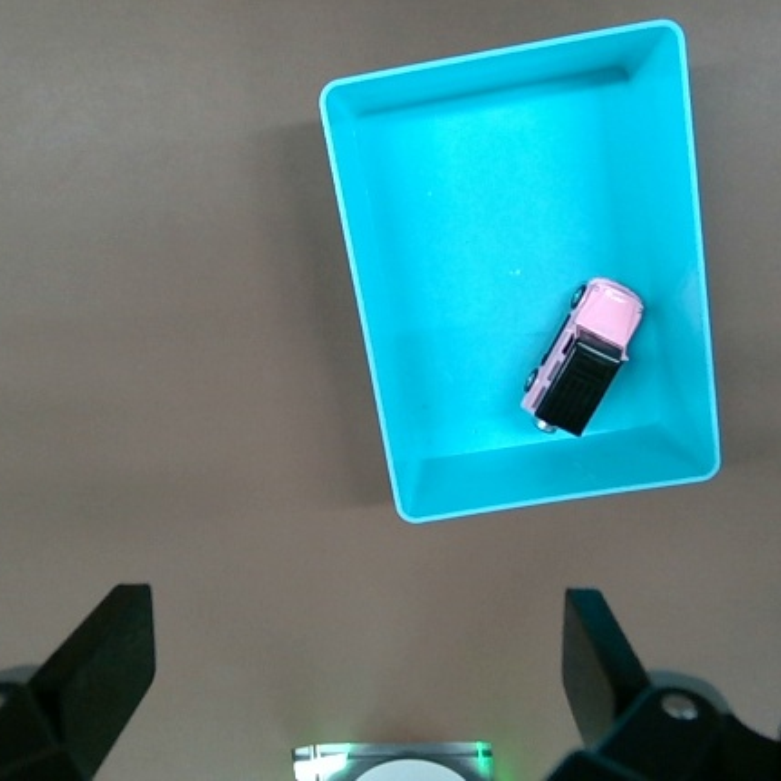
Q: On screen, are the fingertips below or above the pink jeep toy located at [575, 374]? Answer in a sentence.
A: In the camera image, the fingertips are below the pink jeep toy located at [575, 374].
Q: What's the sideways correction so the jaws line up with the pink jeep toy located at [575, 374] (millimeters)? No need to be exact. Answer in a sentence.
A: Lining my fingers up with the pink jeep toy located at [575, 374] takes a sideways move of 143 mm right.
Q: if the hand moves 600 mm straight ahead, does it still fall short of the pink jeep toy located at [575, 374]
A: nope
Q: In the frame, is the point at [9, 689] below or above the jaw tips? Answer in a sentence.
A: The point at [9, 689] appears below the jaw tips in the frame.
